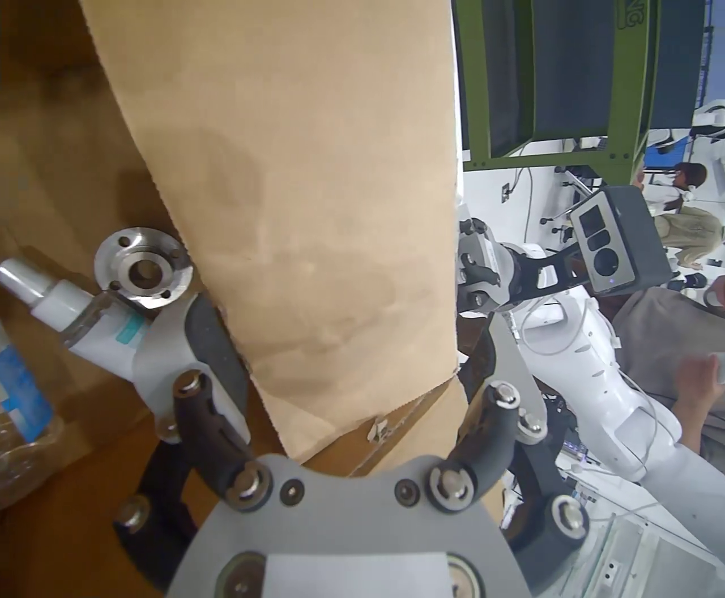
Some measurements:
the metal flange at 142,273 depth value (inches) ... 6.7
z offset pixel 521,114 from pixel 463,519 (inches) ... 33.3
the metal flange at 142,273 distance from pixel 634,412 (inches) ... 23.4
estimated depth of pixel 634,412 (inches) ... 13.9
